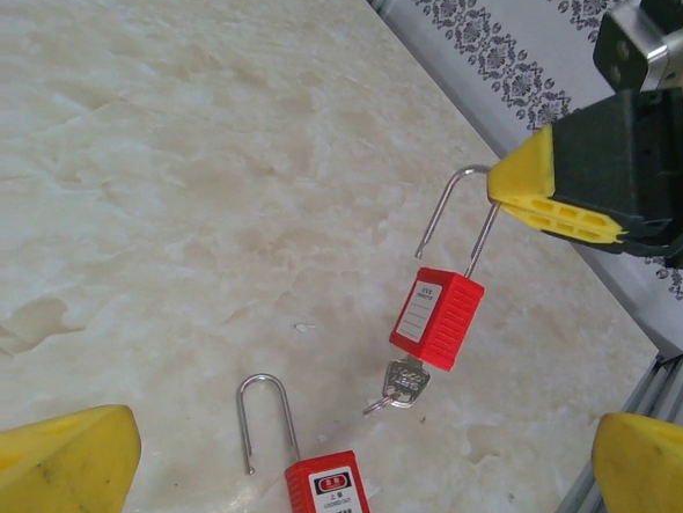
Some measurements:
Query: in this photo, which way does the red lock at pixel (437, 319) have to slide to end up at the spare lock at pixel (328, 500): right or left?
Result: left
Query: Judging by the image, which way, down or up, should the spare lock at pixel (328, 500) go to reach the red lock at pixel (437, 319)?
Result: up
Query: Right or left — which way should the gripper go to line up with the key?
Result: right
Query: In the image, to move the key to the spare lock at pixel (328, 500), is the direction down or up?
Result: down
